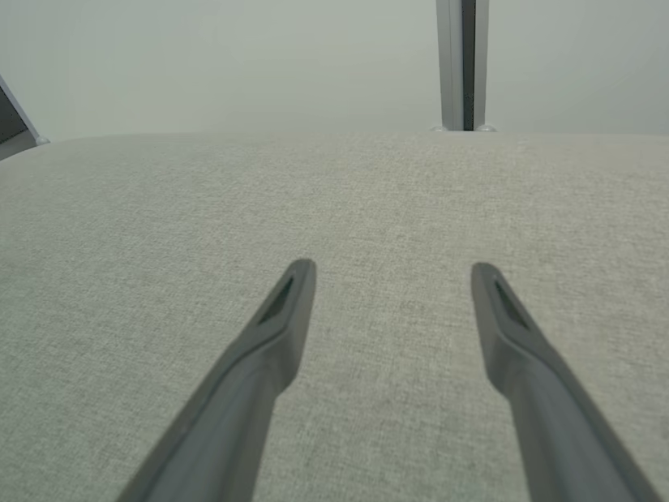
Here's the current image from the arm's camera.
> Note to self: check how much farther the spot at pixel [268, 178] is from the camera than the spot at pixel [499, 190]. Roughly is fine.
83 millimetres
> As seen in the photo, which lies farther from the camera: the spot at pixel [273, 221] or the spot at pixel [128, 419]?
the spot at pixel [273, 221]
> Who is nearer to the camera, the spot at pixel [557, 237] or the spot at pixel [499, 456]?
the spot at pixel [499, 456]
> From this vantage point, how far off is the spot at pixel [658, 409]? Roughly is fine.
125 millimetres
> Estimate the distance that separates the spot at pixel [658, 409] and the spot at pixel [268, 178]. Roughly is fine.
293 millimetres
